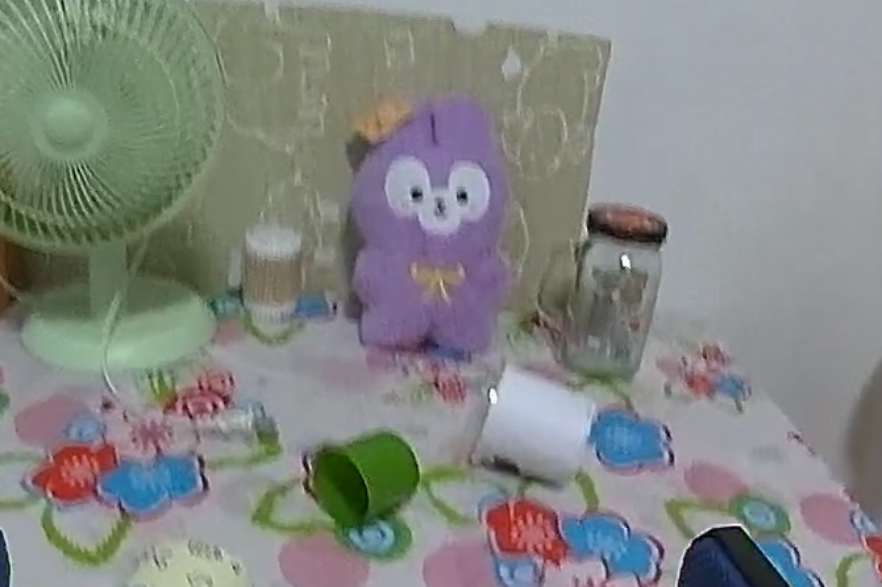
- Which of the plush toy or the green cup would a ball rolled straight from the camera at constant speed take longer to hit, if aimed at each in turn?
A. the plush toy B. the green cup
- A. the plush toy
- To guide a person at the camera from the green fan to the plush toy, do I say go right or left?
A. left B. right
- B. right
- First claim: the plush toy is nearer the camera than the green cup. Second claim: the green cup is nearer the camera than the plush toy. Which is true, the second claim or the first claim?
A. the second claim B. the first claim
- A. the second claim
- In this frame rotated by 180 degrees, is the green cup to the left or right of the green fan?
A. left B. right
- A. left
